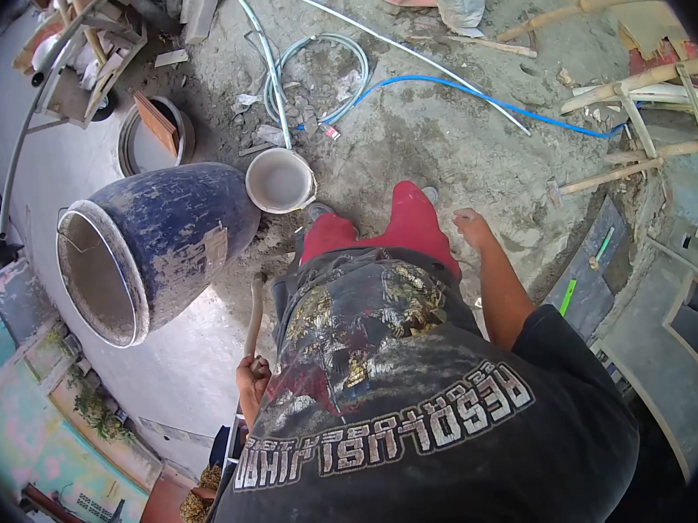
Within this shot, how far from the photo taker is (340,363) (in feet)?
0.815

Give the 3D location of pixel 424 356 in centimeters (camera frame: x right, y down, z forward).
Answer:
(6.5, 8.2, 21.5)

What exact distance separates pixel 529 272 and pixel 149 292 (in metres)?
1.684

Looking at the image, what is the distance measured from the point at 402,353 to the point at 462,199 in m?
1.154

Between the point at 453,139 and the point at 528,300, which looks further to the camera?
the point at 453,139

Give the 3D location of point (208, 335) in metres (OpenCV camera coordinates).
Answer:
(-1.034, 0.552, 1.747)

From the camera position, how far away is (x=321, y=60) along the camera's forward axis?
94.7 centimetres

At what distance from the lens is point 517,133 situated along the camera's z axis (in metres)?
1.019

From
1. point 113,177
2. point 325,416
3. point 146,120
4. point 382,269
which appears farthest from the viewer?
point 113,177

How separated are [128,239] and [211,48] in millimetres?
998

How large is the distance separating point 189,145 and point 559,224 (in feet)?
6.908

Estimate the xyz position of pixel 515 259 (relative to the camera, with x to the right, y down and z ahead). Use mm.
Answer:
(882, -11, 1231)

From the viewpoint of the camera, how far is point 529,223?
3.547ft

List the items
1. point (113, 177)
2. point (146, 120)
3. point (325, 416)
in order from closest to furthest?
1. point (325, 416)
2. point (146, 120)
3. point (113, 177)

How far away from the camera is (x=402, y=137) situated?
3.577 feet

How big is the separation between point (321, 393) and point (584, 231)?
174.8cm

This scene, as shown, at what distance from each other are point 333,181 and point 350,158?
136mm

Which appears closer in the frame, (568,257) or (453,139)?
(453,139)

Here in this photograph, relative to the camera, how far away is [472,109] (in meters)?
1.028

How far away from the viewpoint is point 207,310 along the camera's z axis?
65.55 inches

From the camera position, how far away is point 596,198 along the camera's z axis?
3.569 feet

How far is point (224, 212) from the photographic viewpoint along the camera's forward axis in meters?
0.835

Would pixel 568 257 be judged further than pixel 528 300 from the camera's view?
Yes
